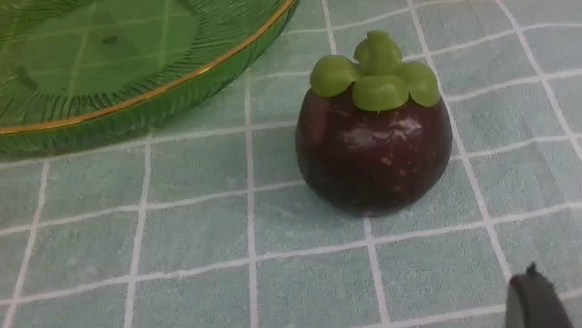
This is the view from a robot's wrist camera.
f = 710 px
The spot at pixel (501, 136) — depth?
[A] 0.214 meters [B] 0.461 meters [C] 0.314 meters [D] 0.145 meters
C
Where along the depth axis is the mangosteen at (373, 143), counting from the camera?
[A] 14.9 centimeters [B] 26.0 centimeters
B
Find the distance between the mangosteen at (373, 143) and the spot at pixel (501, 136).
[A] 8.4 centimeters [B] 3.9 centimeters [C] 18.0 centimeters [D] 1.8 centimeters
A
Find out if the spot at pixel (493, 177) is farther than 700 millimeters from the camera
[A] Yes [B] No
B
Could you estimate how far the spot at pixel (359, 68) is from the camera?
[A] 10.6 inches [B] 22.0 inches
A
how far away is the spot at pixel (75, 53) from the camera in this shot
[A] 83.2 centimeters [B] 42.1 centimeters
B
